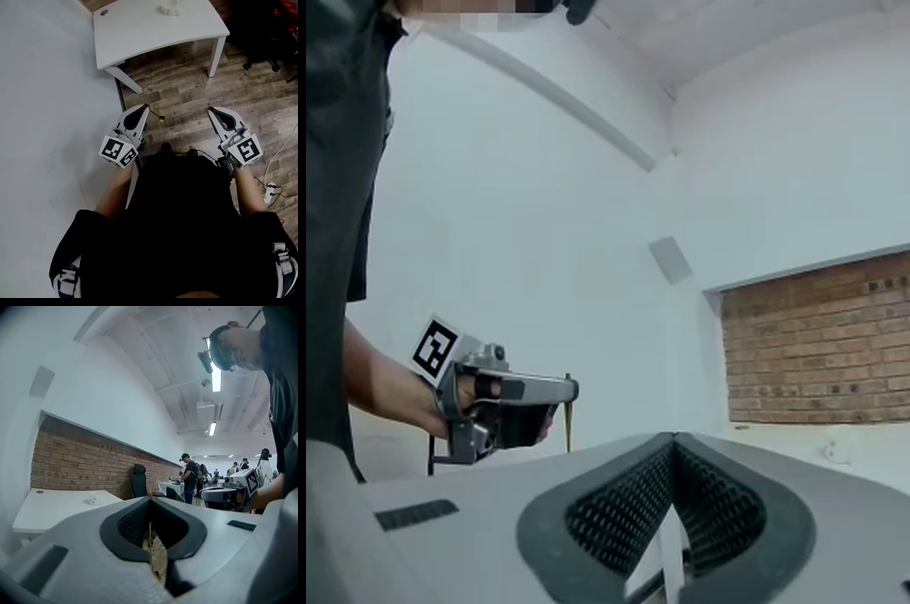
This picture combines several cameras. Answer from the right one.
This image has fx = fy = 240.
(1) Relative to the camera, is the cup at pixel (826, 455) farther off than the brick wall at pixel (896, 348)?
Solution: nope
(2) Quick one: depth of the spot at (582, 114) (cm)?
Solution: 106.6
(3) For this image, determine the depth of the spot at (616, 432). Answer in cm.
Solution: 85.9
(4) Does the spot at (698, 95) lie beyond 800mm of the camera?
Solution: yep
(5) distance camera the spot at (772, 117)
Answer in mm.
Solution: 951
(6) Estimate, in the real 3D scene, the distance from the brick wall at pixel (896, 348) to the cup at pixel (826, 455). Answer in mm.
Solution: 565
